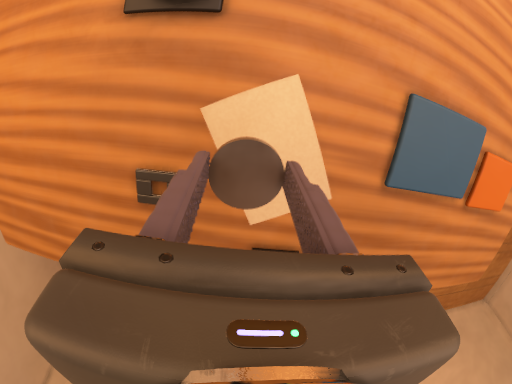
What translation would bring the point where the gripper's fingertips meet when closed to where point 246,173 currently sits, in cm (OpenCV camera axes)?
(0.0, 0.4, -0.4)

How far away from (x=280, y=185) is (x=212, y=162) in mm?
61

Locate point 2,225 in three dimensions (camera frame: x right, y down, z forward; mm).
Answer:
(-664, 88, 396)

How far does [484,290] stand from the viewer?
6.568 ft

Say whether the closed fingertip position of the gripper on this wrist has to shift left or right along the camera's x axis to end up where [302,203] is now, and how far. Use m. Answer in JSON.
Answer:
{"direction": "right", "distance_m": 0.035}

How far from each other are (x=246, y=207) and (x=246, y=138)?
0.062m

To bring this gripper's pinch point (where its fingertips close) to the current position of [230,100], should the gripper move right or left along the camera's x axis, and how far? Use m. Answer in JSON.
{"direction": "left", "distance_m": 0.027}

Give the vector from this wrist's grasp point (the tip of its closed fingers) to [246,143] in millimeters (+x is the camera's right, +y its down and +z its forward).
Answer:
(0, -19, -15)

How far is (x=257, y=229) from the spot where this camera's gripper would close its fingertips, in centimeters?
21.9

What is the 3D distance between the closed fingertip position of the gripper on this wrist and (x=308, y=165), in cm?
17.5

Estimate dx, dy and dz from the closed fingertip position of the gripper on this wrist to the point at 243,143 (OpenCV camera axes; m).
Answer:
(-0.002, -0.019, -0.015)

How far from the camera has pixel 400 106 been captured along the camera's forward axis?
320mm

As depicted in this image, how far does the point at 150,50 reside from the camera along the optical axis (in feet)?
0.903

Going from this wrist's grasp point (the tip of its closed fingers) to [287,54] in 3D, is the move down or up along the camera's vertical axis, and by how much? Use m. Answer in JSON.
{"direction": "up", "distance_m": 0.161}

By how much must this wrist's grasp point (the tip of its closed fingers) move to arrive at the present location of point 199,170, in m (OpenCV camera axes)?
(-0.030, 0.005, -0.047)

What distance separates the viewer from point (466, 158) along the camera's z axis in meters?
0.346

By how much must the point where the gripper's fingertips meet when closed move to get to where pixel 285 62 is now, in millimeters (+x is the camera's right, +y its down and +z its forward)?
(46, -151, 86)

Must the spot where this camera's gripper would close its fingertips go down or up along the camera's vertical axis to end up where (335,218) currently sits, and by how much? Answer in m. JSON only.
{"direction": "down", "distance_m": 0.034}

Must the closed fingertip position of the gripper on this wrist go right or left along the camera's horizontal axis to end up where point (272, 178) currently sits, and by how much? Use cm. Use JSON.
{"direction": "right", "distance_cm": 2.1}

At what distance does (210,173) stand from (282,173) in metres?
0.060
